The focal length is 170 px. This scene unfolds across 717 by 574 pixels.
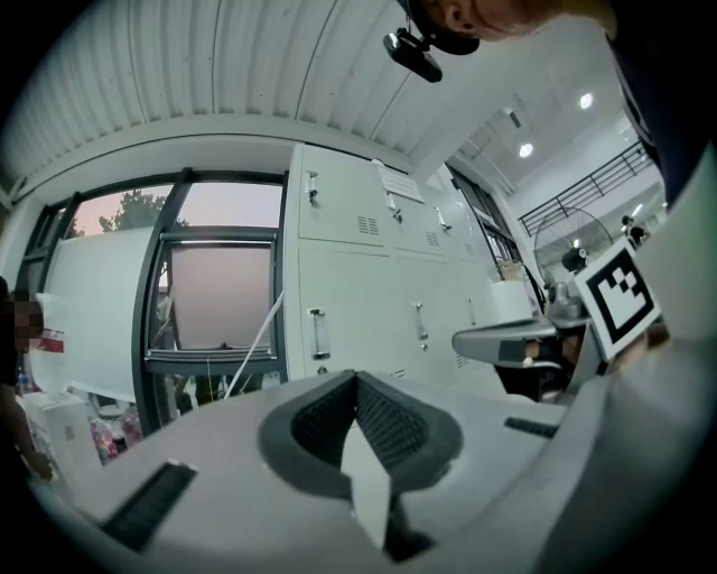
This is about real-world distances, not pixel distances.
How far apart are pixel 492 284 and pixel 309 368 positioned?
913 mm

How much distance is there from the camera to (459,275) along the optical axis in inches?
24.73

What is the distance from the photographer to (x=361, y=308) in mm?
405

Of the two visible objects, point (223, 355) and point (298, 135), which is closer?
point (223, 355)

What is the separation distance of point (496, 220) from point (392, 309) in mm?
5360

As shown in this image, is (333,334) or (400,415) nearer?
(400,415)

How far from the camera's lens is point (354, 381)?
0.099m

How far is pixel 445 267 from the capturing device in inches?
23.64

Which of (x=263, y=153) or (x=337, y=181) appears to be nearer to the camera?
(x=337, y=181)

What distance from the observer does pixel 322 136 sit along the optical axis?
3.732 feet

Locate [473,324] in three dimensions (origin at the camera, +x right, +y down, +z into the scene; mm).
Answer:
(450, 146, 574)

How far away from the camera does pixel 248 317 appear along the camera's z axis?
1001mm

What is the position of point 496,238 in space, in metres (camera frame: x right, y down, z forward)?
(3.078, -1.076, 3.040)

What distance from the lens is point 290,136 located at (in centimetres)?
105.2

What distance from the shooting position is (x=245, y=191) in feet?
3.887

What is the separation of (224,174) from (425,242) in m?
1.696

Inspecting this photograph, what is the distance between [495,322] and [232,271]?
157.0 centimetres

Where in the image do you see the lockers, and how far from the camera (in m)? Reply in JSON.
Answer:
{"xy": [348, 293], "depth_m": 0.405}
